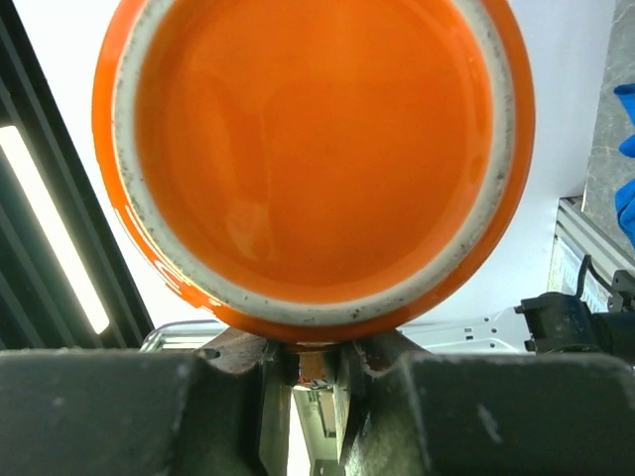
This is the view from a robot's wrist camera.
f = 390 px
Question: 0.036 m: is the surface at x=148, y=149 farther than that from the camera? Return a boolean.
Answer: True

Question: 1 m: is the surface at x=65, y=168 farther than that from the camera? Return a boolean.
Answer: True

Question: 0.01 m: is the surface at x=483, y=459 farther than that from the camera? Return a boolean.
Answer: True

